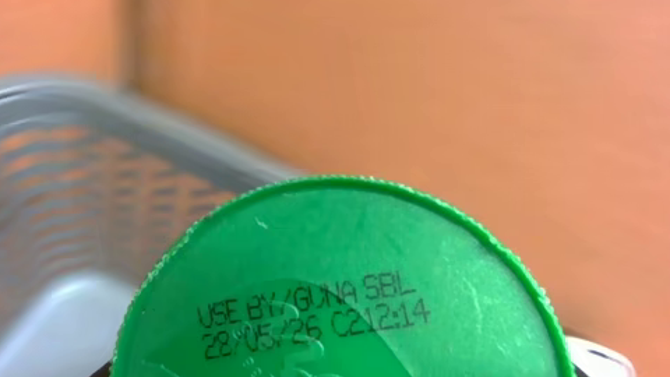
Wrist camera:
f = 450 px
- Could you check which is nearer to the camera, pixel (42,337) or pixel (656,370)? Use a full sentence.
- Weighing pixel (42,337) against pixel (656,370) for camera distance, the nearer is pixel (42,337).
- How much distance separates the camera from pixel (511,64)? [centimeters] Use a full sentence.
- Along the camera's viewing axis, pixel (511,64) is 45.5 centimeters out.
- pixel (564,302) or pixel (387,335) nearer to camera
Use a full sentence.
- Of pixel (564,302) and pixel (387,335), the one in front from the camera's view is pixel (387,335).
